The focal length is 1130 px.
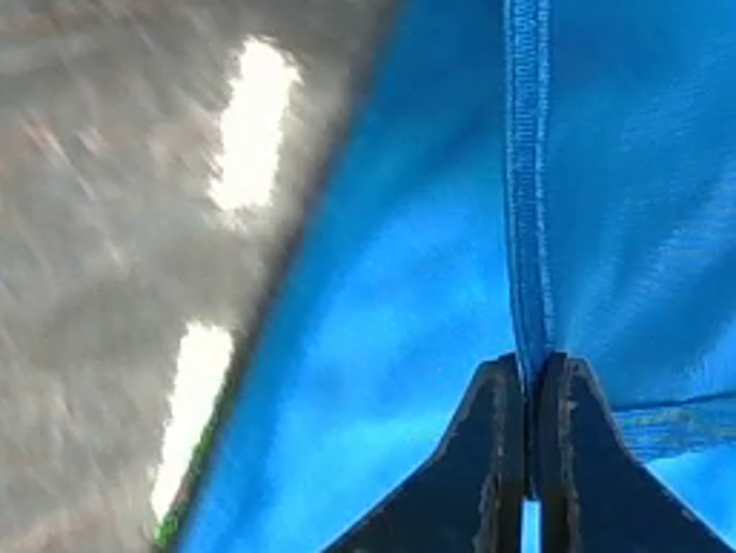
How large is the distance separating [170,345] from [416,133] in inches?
2.15

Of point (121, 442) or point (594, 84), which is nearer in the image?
point (594, 84)

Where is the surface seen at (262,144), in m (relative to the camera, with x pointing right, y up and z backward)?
(-0.015, 0.020, -0.173)

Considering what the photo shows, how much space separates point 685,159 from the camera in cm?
19.6

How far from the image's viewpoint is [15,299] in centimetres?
17.9

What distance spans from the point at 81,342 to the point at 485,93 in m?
0.076

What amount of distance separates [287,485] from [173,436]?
0.025 metres

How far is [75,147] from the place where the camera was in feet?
0.541

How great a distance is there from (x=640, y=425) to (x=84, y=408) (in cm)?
10.9

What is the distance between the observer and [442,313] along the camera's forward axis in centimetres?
20.2

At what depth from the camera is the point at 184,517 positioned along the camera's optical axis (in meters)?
0.223

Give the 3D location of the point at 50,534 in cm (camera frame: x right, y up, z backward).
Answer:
(-5.6, -4.6, -21.5)

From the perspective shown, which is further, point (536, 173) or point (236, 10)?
point (536, 173)

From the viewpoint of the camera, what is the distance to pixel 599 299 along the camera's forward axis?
0.681 ft

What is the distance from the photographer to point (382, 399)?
0.209 meters

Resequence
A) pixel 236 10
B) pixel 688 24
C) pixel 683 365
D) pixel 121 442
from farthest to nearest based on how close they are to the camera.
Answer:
pixel 683 365, pixel 121 442, pixel 688 24, pixel 236 10

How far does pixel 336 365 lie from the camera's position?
0.204 m

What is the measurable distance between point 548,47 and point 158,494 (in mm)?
110

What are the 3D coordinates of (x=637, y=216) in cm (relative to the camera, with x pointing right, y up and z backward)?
(4.9, 1.1, -20.0)

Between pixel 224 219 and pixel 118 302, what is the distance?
2.2 cm

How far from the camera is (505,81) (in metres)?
0.173

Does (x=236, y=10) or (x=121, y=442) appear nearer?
(x=236, y=10)

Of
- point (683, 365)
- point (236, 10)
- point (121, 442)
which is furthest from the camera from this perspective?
point (683, 365)
